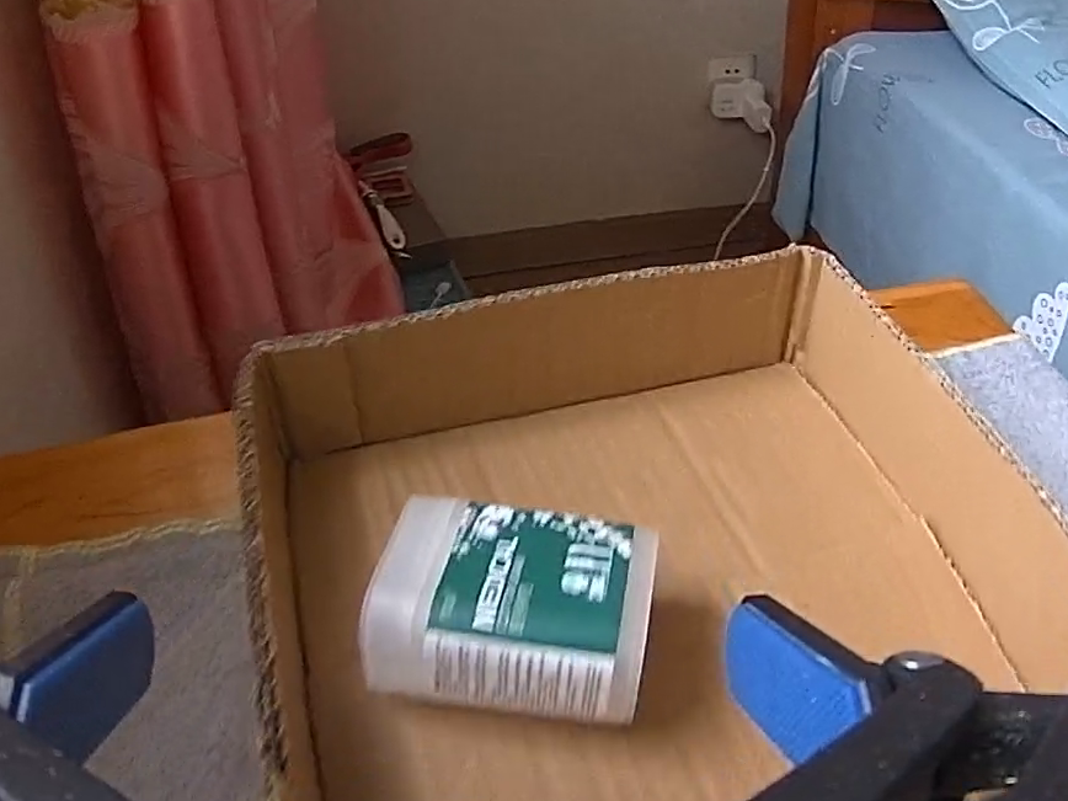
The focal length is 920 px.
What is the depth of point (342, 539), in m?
0.342
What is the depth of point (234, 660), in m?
0.311
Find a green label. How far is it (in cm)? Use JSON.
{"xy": [522, 573], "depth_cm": 26.1}
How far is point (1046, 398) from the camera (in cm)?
39.1
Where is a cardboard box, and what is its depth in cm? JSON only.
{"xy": [741, 407], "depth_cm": 38.7}
